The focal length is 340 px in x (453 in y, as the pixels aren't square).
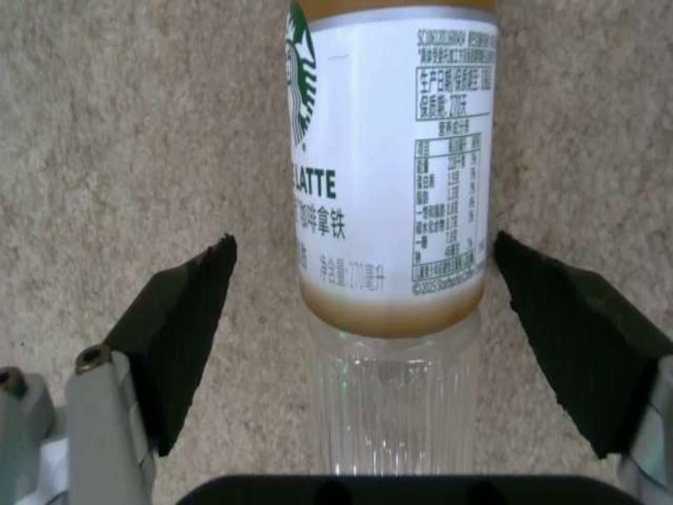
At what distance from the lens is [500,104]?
0.113 m

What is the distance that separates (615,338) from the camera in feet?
0.255

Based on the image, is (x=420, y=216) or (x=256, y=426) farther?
(x=256, y=426)

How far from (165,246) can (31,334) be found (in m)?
0.092

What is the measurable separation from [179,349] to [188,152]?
0.064 m

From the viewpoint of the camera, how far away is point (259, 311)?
13.9 cm

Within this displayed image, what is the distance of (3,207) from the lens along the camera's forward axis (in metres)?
0.151

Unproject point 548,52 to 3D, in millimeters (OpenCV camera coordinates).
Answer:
(66, -47, 106)

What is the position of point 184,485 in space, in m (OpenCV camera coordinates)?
(-0.079, 0.090, 0.173)

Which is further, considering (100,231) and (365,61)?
(100,231)

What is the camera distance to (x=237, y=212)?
130mm

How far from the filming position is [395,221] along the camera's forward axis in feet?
0.285

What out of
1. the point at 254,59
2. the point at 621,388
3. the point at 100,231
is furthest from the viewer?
the point at 100,231

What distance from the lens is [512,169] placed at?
0.379 feet

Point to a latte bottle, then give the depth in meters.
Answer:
(390, 210), 0.086 meters

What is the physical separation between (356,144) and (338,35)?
0.019 meters

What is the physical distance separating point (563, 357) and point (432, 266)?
41 mm

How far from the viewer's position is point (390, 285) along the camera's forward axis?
0.297ft
